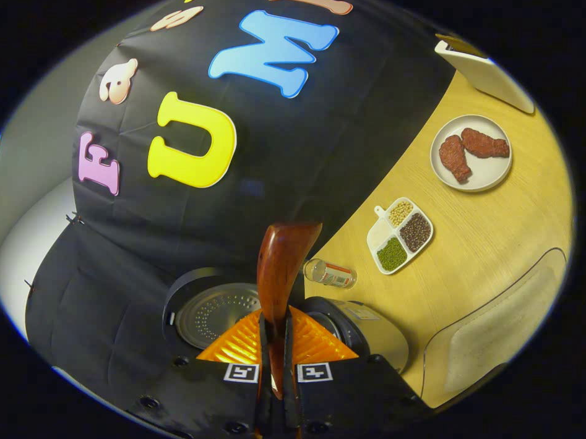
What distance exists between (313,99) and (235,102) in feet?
0.739

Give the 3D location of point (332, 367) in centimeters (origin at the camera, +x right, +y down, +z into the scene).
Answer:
(1.9, 7.0, 6.0)

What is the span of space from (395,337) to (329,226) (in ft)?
1.724

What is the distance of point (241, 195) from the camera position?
2.124ft

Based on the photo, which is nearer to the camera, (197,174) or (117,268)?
(197,174)

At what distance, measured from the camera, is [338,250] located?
0.639 metres

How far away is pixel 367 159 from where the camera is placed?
1.883ft

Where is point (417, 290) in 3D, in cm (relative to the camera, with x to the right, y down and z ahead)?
(24.8, 15.2, 30.9)

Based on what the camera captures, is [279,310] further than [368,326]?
No

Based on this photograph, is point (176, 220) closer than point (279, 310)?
No

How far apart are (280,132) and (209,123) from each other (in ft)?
0.715

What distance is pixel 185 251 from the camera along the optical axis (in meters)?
0.780

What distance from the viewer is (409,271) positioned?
352 mm

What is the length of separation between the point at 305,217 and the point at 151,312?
84.4cm

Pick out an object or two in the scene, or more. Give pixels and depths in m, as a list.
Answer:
- small jar (330,273): 0.459 m
- handle (281,269): 0.102 m

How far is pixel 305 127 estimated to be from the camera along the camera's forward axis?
52.2 cm

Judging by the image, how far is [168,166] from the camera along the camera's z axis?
0.571 metres

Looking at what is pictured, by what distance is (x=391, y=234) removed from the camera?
437 millimetres
